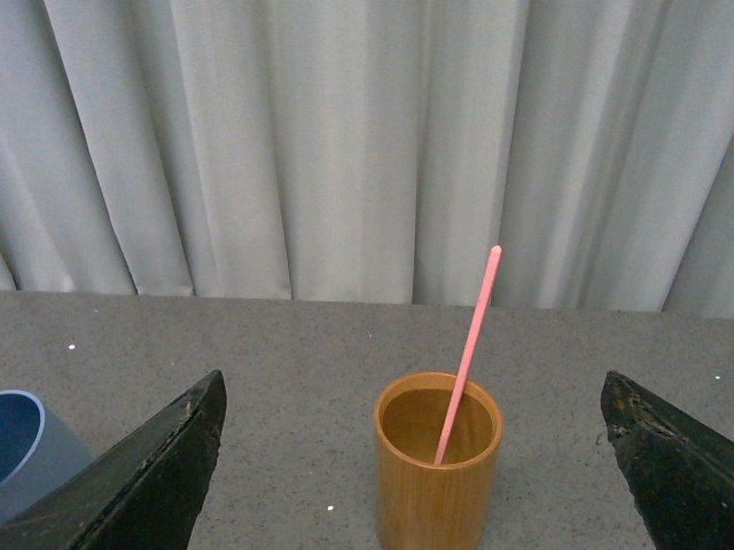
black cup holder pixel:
no black cup holder visible
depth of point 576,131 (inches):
21.0
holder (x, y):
438,482
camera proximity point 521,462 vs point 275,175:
point 521,462
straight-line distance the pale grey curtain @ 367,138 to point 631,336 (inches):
16.1
